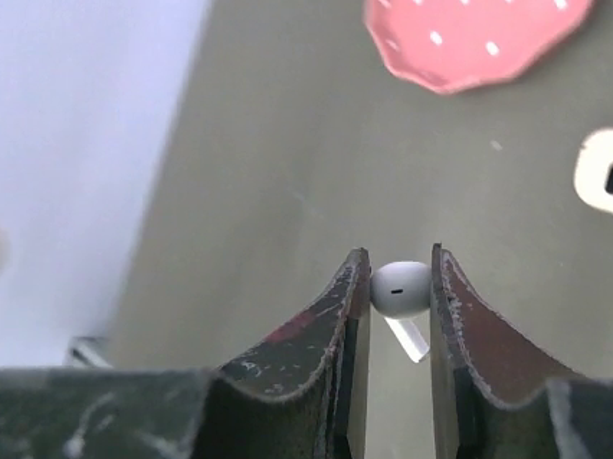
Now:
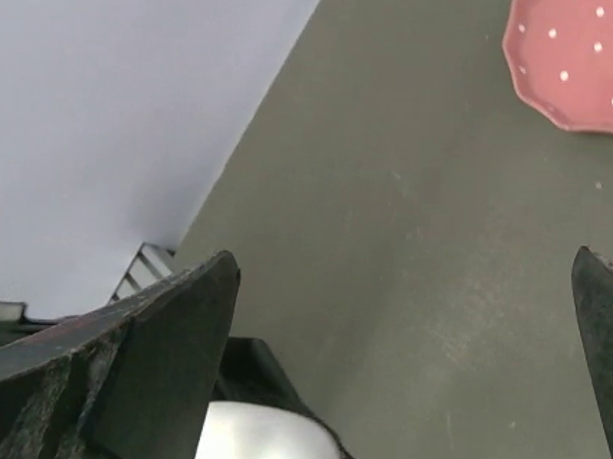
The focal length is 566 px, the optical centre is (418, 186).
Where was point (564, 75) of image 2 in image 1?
[435, 37]
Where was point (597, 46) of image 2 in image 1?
out of view
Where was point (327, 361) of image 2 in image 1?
hidden
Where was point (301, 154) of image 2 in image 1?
[203, 200]
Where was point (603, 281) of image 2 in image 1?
on the gripper
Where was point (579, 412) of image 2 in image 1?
hidden
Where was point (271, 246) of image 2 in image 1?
[190, 306]
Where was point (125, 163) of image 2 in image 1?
[25, 256]
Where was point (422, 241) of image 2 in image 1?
[332, 258]
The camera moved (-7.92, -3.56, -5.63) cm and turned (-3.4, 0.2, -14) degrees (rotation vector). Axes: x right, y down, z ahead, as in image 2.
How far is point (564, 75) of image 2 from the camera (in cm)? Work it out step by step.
Same point in image 1: (435, 37)
Lens distortion: small
With the camera's turn undone = (435, 37) rotated by (3.4, -0.2, 14) degrees = (474, 9)
Disparity in x = 474 - 564 = -90 px
Pixels from centre = 474 - 418 = 56 px
Depth = (focal length * move right - pixels from centre * move ahead) / disparity = (566 * (-7.92) - 56 * (-5.63)) / (-90) = (-4482.72 - (-315.28)) / (-90) = -4167.44 / (-90) = 46.3 cm
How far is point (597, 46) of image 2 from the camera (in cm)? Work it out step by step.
Same point in image 1: out of view, so can't triangulate
Depth by eye: about 44.9 cm
